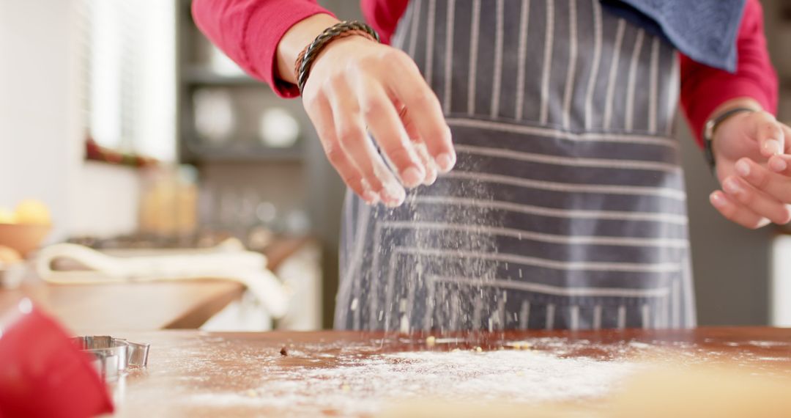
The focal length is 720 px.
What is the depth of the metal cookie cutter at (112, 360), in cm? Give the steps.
Edge pixels: (78, 345), (150, 345)
Actual size across the view ≈ 6.3 cm
Size in pixels = 150 - 78 = 72 px
Depth = focal length × actual size / size in pixels = 720 × 6.3 / 72 = 63.0 cm
